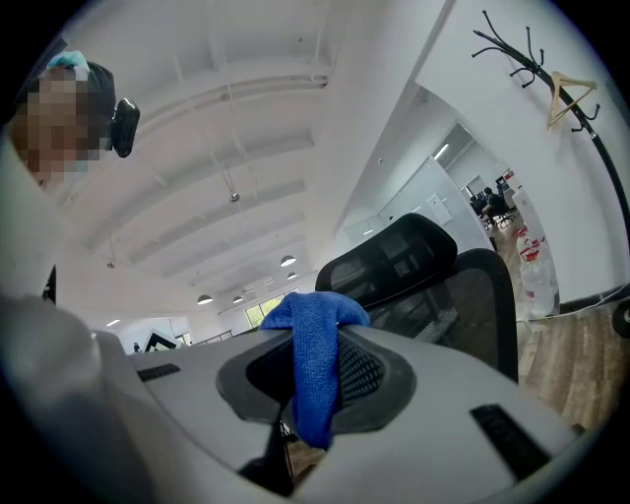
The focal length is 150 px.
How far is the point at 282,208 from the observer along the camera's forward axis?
4.122 metres

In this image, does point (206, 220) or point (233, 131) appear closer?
point (233, 131)

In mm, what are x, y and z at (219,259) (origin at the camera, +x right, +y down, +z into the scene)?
(-3437, 302, 4583)

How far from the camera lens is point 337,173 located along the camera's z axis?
2.386m

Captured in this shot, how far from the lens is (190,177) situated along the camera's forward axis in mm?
2006

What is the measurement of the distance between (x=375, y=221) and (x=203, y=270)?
6225 millimetres

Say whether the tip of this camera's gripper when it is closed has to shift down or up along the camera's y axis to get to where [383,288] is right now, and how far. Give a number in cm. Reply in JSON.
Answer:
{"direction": "down", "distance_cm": 4.2}

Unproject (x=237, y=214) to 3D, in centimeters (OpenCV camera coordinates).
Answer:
(-207.8, -94.2, 350.0)

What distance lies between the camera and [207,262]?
172.62 inches

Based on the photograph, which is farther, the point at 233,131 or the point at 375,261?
the point at 233,131

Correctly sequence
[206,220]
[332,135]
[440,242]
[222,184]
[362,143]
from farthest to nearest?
[206,220] > [222,184] > [332,135] > [362,143] > [440,242]

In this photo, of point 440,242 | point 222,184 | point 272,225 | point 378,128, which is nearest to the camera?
point 440,242

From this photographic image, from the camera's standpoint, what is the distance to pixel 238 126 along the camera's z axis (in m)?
1.771

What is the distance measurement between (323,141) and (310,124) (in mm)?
459

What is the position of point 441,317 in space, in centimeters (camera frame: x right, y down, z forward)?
(28.1, 15.3, 26.5)

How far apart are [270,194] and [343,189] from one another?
6.670 ft

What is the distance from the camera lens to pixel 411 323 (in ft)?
0.993

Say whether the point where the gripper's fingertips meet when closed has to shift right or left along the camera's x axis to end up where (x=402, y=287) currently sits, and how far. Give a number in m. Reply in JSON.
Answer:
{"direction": "right", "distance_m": 0.204}

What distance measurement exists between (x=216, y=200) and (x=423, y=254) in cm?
390.4

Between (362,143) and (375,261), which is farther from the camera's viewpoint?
(362,143)

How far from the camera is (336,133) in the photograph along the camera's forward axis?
1.892 m

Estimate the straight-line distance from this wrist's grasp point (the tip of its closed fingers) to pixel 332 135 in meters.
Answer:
2.671

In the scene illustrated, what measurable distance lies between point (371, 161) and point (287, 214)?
322.5 cm

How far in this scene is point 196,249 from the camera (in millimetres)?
3719

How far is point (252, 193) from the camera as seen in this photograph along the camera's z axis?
3.259m

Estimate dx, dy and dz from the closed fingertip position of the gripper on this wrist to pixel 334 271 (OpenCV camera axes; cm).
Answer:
(5.2, 0.6, 31.4)

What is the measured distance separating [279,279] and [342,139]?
624.0 cm
